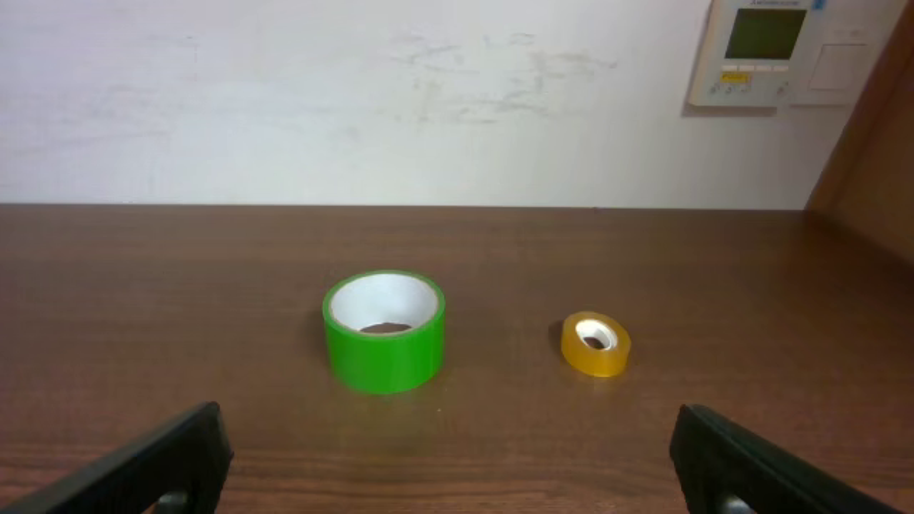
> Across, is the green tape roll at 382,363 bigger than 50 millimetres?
yes
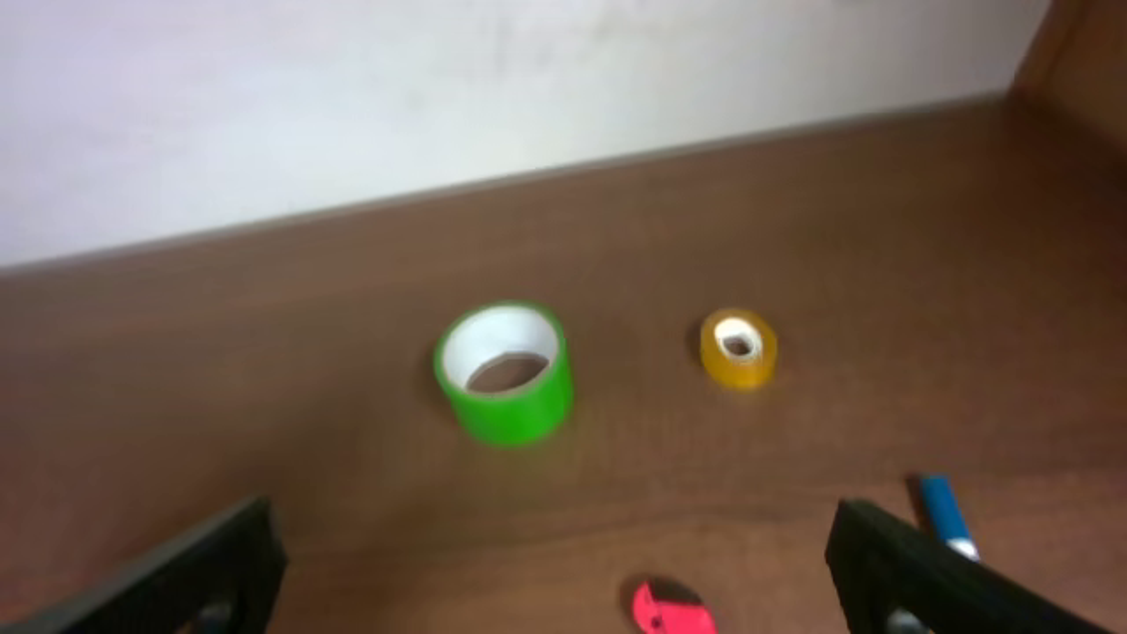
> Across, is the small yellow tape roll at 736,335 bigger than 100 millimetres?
no
